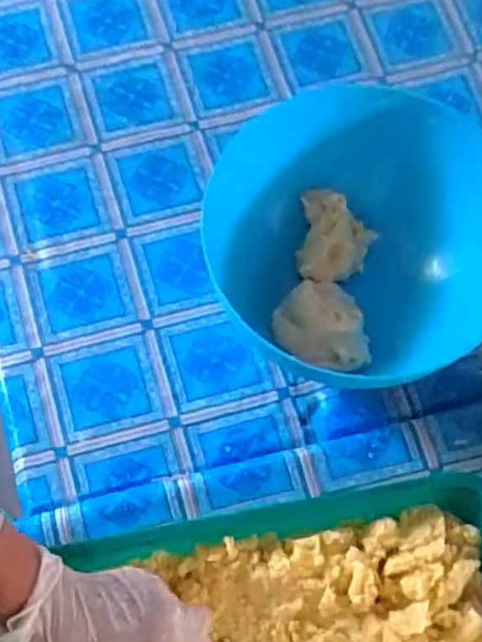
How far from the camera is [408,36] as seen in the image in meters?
0.752

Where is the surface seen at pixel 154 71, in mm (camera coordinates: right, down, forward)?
(-88, -231, 720)

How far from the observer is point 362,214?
62.2 cm

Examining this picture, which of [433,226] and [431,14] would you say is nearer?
[433,226]

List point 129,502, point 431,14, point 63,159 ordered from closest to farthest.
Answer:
1. point 129,502
2. point 63,159
3. point 431,14

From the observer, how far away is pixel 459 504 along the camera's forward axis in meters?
0.471

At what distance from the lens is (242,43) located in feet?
2.432

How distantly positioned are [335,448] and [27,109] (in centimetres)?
45.2

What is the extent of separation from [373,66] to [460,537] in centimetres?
46.9

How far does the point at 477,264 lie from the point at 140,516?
327 millimetres

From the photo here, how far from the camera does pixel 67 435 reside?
548mm

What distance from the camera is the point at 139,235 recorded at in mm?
640

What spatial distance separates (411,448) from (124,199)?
1.158 feet

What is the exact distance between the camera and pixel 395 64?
2.404 ft

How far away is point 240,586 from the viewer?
1.464ft

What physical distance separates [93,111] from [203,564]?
471mm

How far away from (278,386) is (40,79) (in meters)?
0.390

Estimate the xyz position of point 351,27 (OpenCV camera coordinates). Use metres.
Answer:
(0.108, -0.280, 0.768)

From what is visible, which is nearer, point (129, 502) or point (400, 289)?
point (129, 502)

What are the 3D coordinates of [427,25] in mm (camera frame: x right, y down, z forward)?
(180, -274, 750)

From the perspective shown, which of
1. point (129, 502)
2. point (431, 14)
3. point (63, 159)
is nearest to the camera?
point (129, 502)

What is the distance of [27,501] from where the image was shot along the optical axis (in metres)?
0.522
